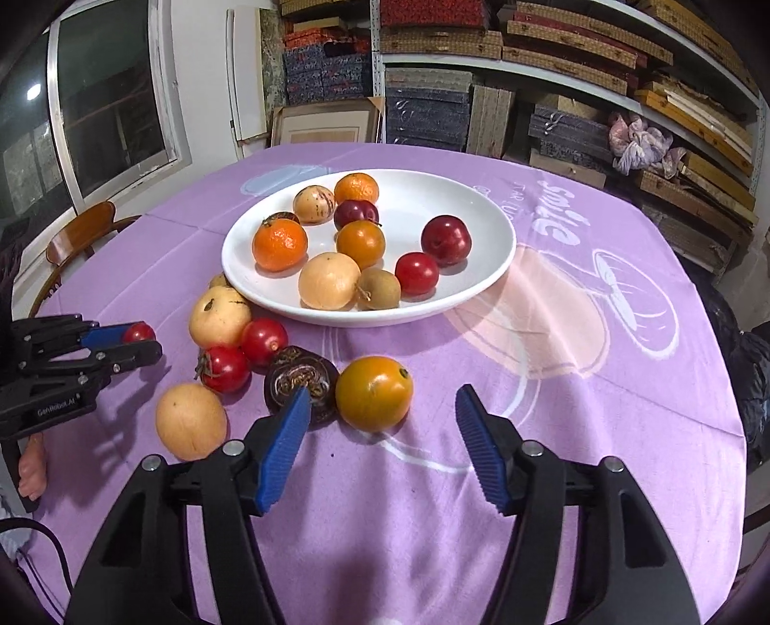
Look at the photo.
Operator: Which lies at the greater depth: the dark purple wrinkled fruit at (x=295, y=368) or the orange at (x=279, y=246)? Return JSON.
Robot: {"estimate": "orange"}
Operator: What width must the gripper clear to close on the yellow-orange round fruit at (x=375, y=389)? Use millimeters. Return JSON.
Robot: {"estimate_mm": 36}
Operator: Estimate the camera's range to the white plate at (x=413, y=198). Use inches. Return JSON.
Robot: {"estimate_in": 12.6}
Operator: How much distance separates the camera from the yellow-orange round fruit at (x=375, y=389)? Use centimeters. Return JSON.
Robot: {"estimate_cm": 13.3}
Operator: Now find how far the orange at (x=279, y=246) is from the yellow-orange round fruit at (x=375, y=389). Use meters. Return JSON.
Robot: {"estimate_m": 0.142}
